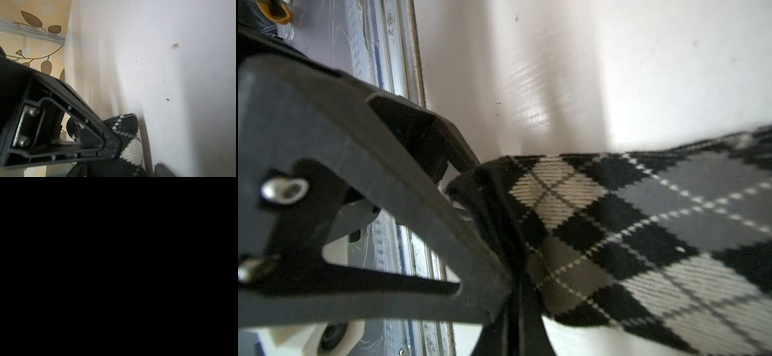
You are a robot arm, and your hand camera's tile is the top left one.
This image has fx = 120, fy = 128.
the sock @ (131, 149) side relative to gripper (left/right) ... right
